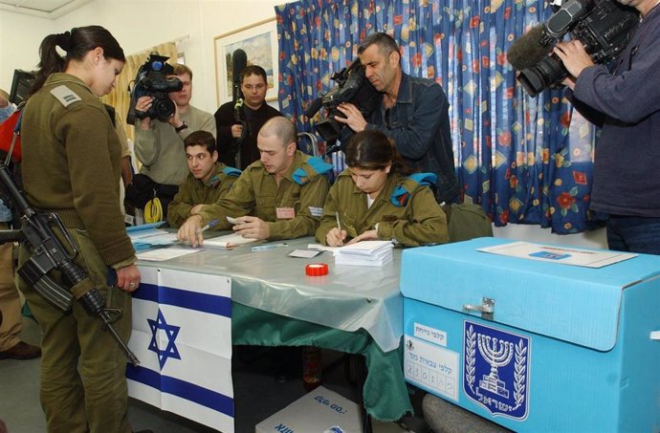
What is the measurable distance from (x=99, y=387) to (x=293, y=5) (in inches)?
106

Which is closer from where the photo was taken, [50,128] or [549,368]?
[549,368]

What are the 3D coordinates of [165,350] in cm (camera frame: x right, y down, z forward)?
(-50, 41, 143)

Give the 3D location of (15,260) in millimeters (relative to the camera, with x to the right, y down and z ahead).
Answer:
(-1804, 253, 2695)

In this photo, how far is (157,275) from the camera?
1442 mm

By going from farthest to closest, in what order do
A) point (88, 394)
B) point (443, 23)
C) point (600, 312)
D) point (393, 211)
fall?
1. point (443, 23)
2. point (393, 211)
3. point (88, 394)
4. point (600, 312)

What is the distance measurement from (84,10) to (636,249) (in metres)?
5.77

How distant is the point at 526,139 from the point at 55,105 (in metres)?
2.03

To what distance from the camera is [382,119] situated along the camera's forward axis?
7.13 feet

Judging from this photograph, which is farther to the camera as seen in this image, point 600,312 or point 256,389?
point 256,389

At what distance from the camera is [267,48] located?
350 centimetres

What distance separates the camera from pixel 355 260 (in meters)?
1.35

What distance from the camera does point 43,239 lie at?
1275 millimetres

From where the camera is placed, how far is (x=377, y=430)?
5.00 ft

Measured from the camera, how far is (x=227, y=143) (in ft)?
9.23

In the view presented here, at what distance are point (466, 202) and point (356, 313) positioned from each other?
1.60 metres

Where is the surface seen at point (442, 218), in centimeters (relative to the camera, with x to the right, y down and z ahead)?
(38, 1, 160)

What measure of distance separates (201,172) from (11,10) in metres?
4.49

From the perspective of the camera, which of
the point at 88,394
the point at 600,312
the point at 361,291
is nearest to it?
the point at 600,312

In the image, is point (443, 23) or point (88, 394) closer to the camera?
point (88, 394)

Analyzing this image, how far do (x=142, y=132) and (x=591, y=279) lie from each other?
2.27m

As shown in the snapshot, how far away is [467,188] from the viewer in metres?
2.53

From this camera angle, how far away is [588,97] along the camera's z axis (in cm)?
116
